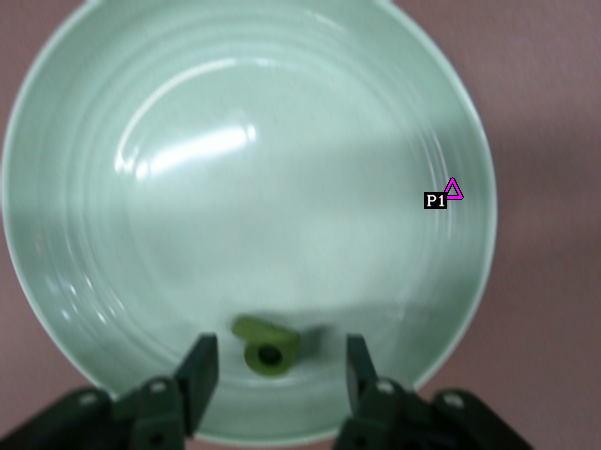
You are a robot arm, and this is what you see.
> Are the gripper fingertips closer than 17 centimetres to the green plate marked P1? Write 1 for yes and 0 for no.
1
